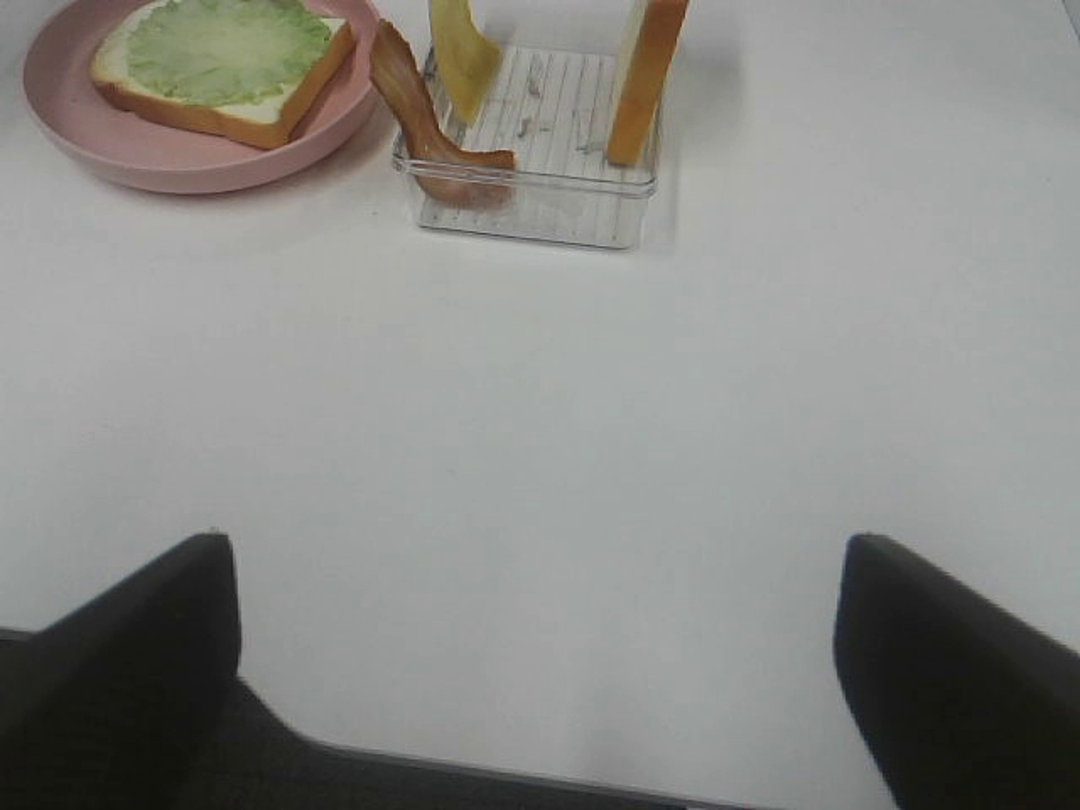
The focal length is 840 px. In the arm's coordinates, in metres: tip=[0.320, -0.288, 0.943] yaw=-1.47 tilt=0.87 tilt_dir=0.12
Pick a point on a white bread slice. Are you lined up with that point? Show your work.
White bread slice: pixel (264, 125)
Going straight down, the gripper lands at: (539, 747)
Offset right in the picture ≈ -0.148 m
Offset up in the picture ≈ 0.308 m
Picture right, in the arm's axes = (cos(yaw), sin(yaw)) = (cos(-1.47), sin(-1.47)) = (0.101, -0.995)
Picture up, in the arm's axes = (-sin(yaw), cos(yaw)) = (0.995, 0.101)
Move = offset right * picture right + offset up * picture up = -0.148 * (0.101, -0.995) + 0.308 * (0.995, 0.101) = (0.292, 0.178) m
New position = tip + move = (0.320, -0.288) + (0.292, 0.178) = (0.612, -0.110) m
Distance to move = sqrt(0.292^2 + 0.178^2) = 0.342 m
Lined up (within 0.02 m)? 0.342 >= 0.02, so no
